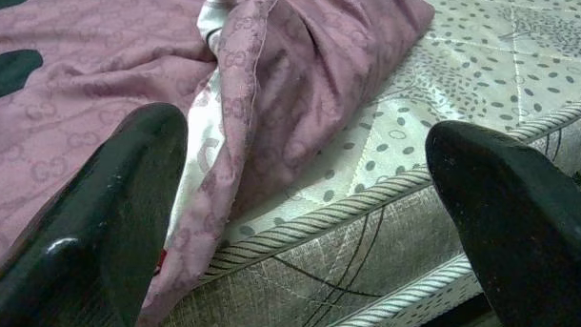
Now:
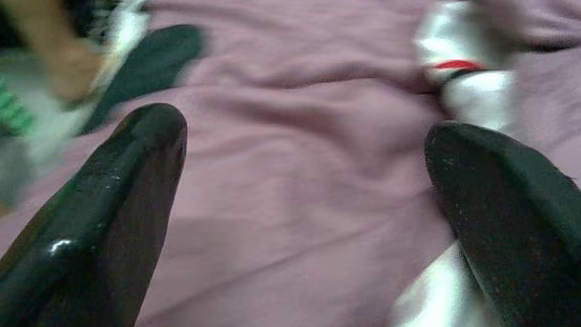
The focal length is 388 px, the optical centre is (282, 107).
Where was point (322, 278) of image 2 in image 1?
hidden
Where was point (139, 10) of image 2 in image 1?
out of view
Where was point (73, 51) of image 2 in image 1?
out of view
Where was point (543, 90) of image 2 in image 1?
[234, 21]
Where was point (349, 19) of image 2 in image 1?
[154, 25]
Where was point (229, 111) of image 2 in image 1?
[69, 95]
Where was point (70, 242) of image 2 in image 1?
on the gripper
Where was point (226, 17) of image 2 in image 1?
[52, 39]
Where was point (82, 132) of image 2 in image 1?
out of view
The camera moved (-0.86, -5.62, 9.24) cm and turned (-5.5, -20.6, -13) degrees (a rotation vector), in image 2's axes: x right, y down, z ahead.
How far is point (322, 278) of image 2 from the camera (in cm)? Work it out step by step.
Same point in image 1: hidden, so can't triangulate
Estimated depth ≈ 11.1 cm
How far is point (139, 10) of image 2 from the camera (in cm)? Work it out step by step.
Same point in image 1: out of view, so can't triangulate
Estimated depth ≈ 31.6 cm
